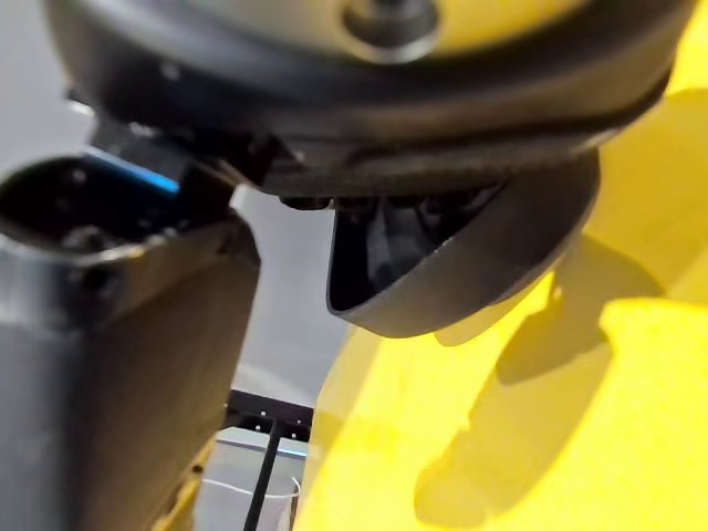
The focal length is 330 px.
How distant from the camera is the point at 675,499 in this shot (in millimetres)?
72

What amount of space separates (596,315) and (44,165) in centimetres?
13.4

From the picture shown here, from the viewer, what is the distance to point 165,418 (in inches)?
2.08

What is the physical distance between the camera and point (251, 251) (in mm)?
62

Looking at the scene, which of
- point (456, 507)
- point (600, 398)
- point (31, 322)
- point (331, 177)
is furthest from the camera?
point (456, 507)

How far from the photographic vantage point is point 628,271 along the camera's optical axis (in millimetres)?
102

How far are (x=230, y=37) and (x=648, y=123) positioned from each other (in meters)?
0.138

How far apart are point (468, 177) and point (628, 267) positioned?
0.232 ft

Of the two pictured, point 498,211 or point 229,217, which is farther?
point 498,211

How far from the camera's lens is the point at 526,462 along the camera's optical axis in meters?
0.111

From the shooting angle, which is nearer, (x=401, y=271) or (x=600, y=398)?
(x=600, y=398)

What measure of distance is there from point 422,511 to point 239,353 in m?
0.136

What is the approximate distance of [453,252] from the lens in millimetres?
93

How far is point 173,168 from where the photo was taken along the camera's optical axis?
48 millimetres

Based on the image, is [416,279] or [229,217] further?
[416,279]

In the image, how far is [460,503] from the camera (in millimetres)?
131

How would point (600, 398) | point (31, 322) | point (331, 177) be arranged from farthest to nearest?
point (600, 398)
point (331, 177)
point (31, 322)

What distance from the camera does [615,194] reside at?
115 mm

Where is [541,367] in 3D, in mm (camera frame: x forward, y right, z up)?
(119, 64, -34)

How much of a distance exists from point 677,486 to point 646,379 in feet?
0.081

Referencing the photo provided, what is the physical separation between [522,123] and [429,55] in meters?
0.019

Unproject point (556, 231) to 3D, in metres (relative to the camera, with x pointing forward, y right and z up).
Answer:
(0.088, 0.051, 0.010)

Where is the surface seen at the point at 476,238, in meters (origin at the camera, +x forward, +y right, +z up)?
(0.090, 0.031, 0.009)
